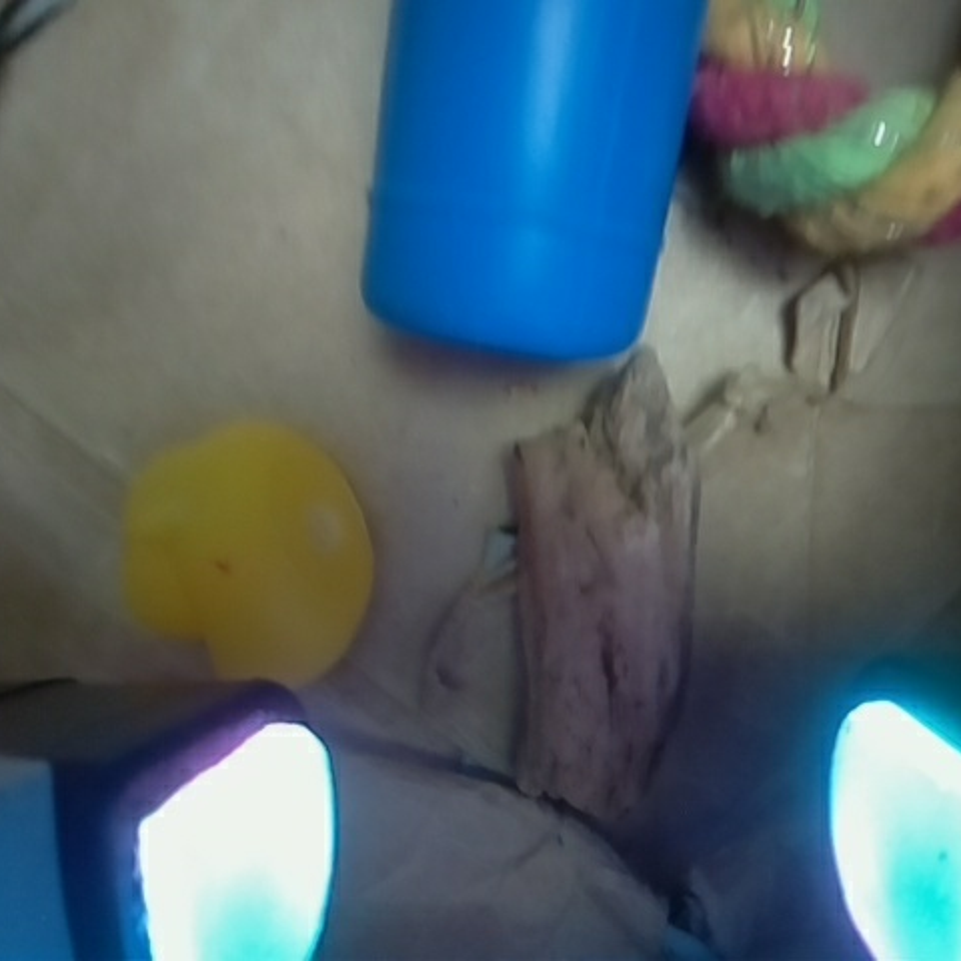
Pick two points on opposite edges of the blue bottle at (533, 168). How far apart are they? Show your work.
Physical size ≈ 3.1 cm
Opposite edges: (377, 150), (672, 185)
Apparent size = √((672 − 377)² + (185 − 150)²) = 297 px
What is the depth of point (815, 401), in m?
0.10
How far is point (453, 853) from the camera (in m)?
0.10
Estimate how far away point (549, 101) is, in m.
0.06
